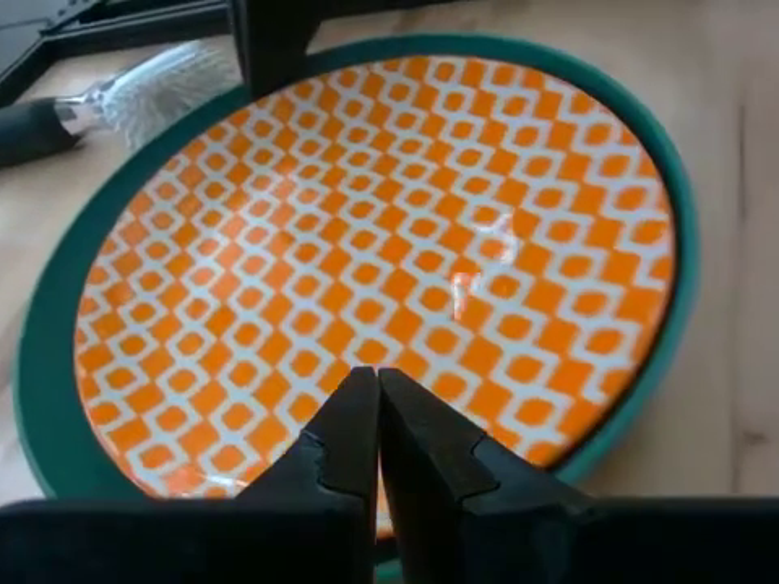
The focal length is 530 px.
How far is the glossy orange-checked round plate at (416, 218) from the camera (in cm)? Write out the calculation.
True size ≈ 23.4 cm
Edges: (40, 281), (695, 247)
Size in pixels = sqrt((695 - 40)^2 + (281 - 247)^2) = 656 px
Depth = focal length * true size / size in pixels = 530 * 23.4 / 656 = 18.9 cm
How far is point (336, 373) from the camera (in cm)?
17.7
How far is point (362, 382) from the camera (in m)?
0.097
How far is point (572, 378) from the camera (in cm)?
14.3
